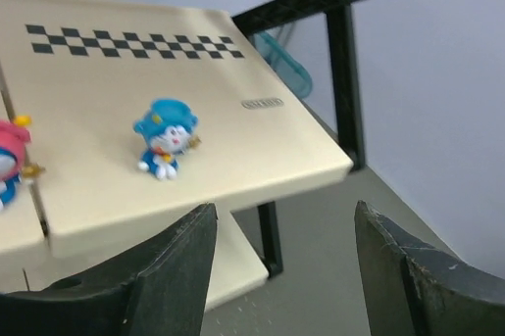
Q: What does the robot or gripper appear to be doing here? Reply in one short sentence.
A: It seems to be moving its open gripper near a shelf of small figurines, perhaps to pick one up.
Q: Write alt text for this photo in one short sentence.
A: Two small cartoon figurines stand on a pale shelf with a checkered strip, seen between dark gripper fingers.
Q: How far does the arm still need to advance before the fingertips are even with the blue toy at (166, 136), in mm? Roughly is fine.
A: The blue toy at (166, 136) is 70 mm ahead.
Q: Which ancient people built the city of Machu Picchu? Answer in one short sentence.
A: Machu Picchu was built by the Inca.
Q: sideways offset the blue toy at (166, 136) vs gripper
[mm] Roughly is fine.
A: It's 67 mm left.
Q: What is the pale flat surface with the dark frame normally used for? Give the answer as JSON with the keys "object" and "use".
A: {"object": "shelf", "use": "holding and displaying items"}
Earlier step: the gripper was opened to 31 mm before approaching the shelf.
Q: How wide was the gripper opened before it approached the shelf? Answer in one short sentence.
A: The gripper was opened to 31 mm.
